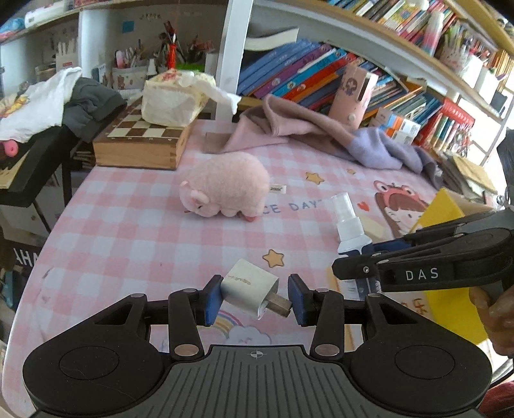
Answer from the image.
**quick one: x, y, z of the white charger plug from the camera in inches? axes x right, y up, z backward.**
-0.2, -1.5, -5.1

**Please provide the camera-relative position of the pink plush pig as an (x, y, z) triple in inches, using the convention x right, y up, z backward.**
-1.5, 1.5, -10.3

